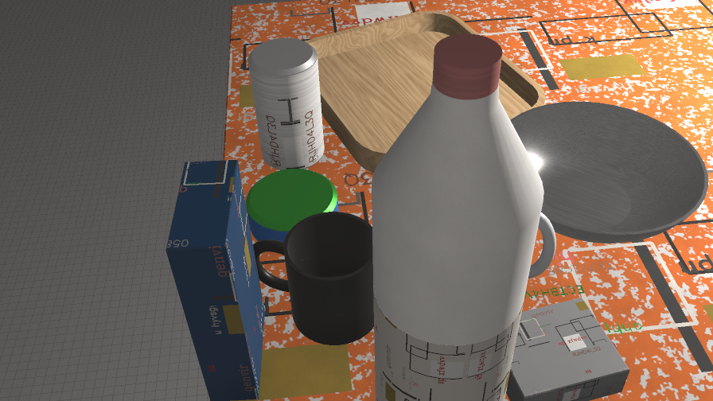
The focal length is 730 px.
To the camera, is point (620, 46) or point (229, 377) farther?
point (620, 46)

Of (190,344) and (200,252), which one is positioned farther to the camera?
(190,344)

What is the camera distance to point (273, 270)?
647mm

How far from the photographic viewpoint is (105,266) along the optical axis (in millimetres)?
1516

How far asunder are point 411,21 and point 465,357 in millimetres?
617

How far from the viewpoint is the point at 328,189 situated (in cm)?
67.3

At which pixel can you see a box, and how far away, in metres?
[564, 356], 0.536 metres

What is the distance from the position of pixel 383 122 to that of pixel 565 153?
0.646ft

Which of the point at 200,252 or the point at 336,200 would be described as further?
the point at 336,200

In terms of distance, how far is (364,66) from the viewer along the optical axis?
35.01 inches

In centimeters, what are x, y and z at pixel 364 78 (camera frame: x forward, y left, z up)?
(87.0, -1.0, 14.6)

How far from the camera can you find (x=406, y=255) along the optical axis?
1.181 ft

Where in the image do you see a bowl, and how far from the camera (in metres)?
(611,171), 0.726 metres

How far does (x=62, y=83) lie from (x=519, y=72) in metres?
1.600

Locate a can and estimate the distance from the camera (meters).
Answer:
(287,103), 0.687 meters

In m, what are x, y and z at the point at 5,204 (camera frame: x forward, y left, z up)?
(1.672, 0.809, -0.008)

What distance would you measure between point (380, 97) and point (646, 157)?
11.65 inches

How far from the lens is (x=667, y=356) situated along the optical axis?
569mm

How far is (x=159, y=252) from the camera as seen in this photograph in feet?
5.060

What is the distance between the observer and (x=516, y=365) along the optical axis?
53.1 cm
